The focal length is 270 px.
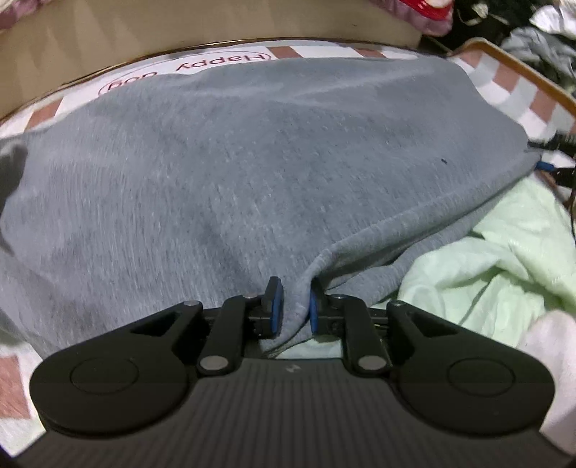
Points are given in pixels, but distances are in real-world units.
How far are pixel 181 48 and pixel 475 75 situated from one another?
0.673 metres

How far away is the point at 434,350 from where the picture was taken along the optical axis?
61 millimetres

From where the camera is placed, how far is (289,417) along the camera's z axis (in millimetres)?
45

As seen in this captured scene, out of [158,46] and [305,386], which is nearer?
[305,386]

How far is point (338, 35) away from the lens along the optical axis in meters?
0.427

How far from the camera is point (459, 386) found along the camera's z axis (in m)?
0.046

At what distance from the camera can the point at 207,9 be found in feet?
1.039

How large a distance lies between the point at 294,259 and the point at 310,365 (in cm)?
9.4

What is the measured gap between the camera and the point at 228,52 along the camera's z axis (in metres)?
0.357

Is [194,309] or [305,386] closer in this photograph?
[305,386]

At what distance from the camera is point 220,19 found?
0.341 meters

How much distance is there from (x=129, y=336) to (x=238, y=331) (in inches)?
1.35

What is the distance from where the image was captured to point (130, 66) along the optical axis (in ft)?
1.053

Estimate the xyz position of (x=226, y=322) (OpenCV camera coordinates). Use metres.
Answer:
(-0.022, 0.031, 0.084)

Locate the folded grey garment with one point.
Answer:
(252, 173)

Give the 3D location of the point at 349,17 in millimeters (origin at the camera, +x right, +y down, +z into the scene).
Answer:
(110, -413, 396)

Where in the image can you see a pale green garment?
(504, 259)

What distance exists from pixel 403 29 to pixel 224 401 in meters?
0.686
